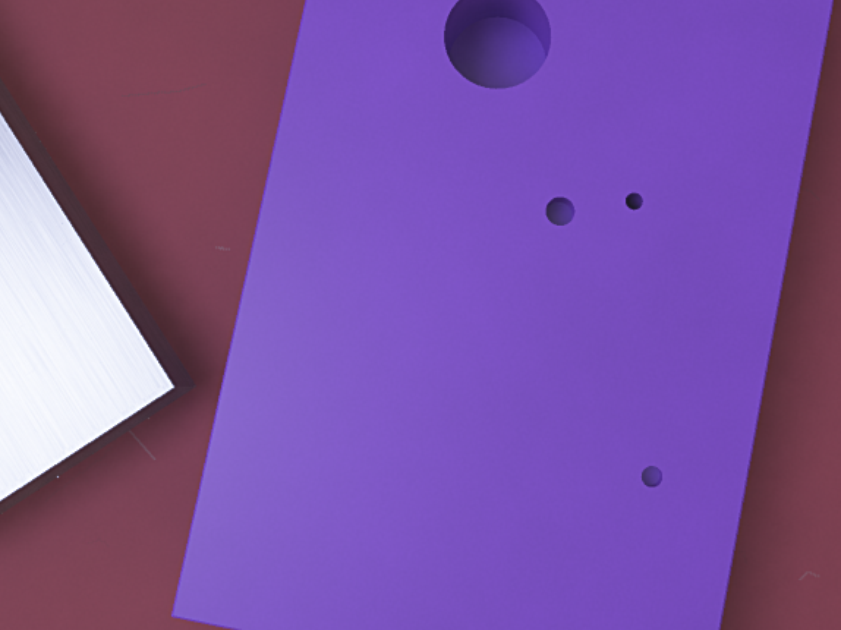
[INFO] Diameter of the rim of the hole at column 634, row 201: 0.4 cm
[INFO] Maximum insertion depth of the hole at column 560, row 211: 0.9 cm
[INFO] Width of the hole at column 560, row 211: 0.7 cm
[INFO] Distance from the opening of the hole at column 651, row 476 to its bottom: 0.5 cm
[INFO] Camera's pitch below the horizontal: 85 degrees
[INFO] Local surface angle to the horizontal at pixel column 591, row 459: 0 degrees
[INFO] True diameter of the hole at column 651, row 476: 0.5 cm
